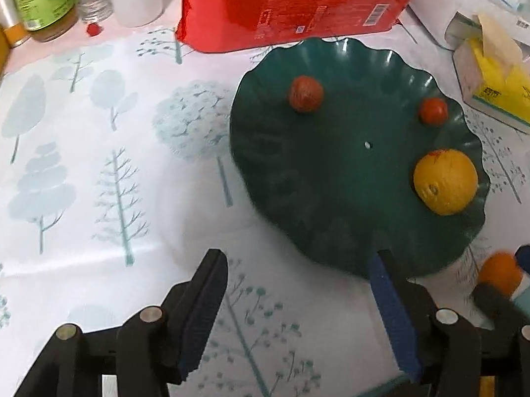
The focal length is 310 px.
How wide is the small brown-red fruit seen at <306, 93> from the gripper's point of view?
roughly 29 mm

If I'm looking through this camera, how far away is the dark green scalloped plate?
roughly 240 mm

